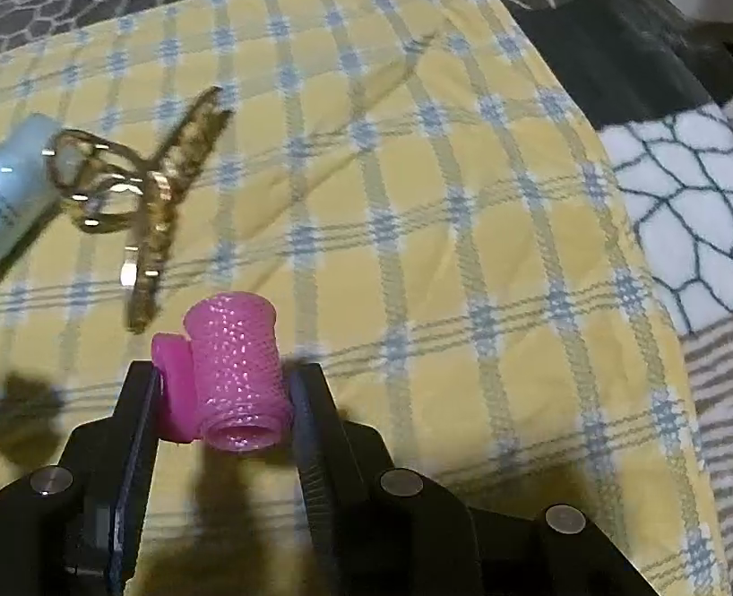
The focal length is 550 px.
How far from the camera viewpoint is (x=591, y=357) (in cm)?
16.4

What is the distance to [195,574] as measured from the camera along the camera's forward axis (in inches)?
5.42

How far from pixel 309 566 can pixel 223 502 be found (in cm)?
3.1

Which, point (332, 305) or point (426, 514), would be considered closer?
point (426, 514)

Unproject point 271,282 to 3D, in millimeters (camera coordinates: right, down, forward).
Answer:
(-32, -5, 183)

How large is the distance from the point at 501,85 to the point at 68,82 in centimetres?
21.9

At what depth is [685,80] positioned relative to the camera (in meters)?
0.22

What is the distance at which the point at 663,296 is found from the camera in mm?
177

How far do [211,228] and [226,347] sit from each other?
9.2 cm

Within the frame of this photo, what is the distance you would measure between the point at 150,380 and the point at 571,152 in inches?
6.82

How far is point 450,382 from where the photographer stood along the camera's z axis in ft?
0.54

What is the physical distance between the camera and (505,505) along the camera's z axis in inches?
5.73

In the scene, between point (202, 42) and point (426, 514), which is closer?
point (426, 514)

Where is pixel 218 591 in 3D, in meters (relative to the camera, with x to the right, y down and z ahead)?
(-0.036, 0.083, 0.136)

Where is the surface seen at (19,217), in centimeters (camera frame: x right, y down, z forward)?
(-13.4, -3.0, 18.3)

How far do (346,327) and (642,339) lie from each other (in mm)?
99

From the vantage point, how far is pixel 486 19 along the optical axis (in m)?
0.24

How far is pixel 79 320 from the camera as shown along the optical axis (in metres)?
0.18

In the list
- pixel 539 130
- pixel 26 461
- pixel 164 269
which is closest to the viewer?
pixel 26 461

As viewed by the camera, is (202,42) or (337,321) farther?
(202,42)

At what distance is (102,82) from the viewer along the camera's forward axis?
0.24m

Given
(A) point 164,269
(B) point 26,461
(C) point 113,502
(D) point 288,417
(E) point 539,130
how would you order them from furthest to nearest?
(E) point 539,130
(A) point 164,269
(B) point 26,461
(D) point 288,417
(C) point 113,502

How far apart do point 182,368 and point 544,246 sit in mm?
126
